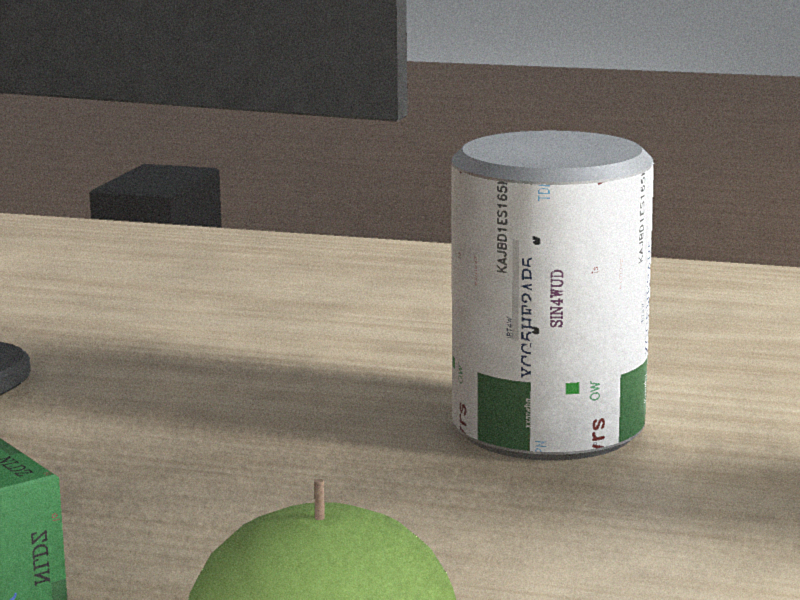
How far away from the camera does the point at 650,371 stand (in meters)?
0.770

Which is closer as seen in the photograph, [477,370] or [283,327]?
[477,370]

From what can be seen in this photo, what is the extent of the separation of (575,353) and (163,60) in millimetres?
179

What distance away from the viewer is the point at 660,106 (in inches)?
178.27

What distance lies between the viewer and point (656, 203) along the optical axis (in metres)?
3.574

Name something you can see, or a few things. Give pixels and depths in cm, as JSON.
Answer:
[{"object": "can", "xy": [550, 292], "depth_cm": 65.3}]

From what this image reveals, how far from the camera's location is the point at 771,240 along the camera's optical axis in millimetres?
3299

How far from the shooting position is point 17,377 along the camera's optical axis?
0.756 meters

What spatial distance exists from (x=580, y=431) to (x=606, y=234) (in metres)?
0.074

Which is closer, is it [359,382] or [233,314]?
[359,382]

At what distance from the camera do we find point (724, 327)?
827 mm

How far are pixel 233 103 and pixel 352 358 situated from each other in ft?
0.670

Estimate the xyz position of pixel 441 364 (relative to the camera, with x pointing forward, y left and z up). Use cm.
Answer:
(78.2, -1.8, -2.7)

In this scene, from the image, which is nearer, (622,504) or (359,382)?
(622,504)

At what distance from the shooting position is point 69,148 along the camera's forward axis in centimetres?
412.5

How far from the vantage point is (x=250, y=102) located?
0.609 meters

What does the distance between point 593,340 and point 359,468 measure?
0.319 feet

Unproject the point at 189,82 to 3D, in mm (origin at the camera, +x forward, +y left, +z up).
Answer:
(616, 71, 73)
